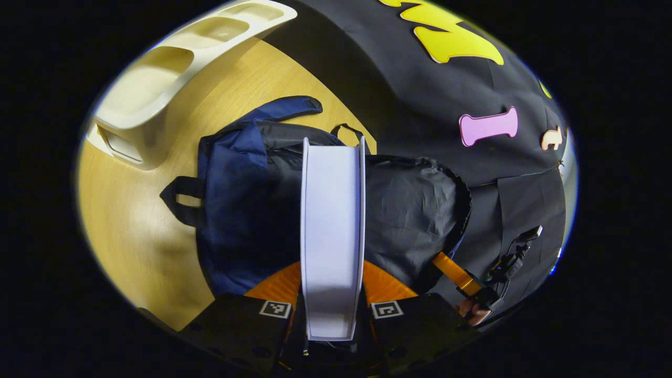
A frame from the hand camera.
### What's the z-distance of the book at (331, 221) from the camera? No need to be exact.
~10 cm.

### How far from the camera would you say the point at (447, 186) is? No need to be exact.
~20 cm.

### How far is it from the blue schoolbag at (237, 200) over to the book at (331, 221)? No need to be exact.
~15 cm.

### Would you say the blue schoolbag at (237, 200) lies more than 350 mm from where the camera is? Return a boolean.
False

